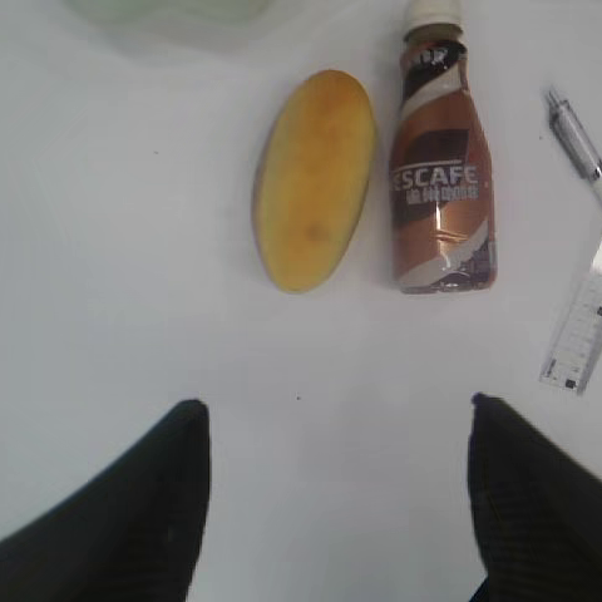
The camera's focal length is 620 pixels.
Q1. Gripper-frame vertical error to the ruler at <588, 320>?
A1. Down by 0.090 metres

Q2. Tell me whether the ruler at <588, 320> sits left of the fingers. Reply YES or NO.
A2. NO

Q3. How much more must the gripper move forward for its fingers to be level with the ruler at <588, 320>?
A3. About 0.254 metres

